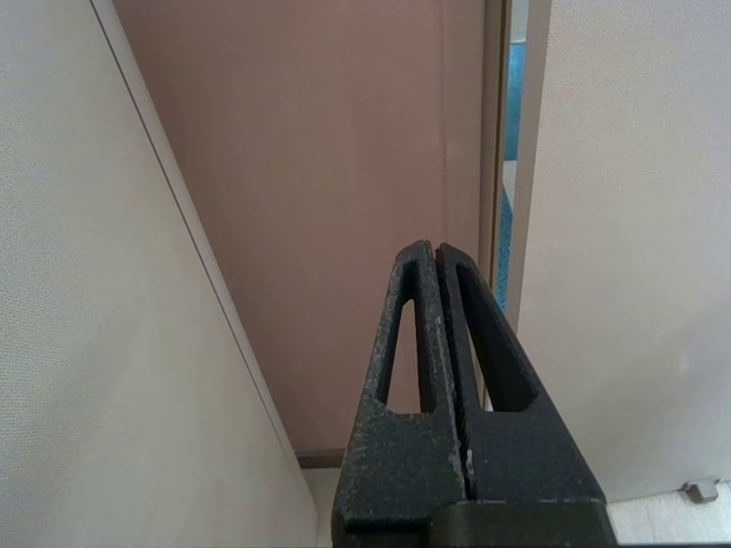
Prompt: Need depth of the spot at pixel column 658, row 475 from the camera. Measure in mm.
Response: Roughly 740mm from the viewpoint.

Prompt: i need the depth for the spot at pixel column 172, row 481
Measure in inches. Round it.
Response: Approximately 17in.

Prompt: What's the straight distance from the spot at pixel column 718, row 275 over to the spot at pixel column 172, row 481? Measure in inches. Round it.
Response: My estimate is 21in.

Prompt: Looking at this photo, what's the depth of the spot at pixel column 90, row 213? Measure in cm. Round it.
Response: Its depth is about 36cm.

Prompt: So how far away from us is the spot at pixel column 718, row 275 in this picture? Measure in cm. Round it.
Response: Estimated at 49cm.

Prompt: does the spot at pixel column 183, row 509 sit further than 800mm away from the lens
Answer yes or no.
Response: no

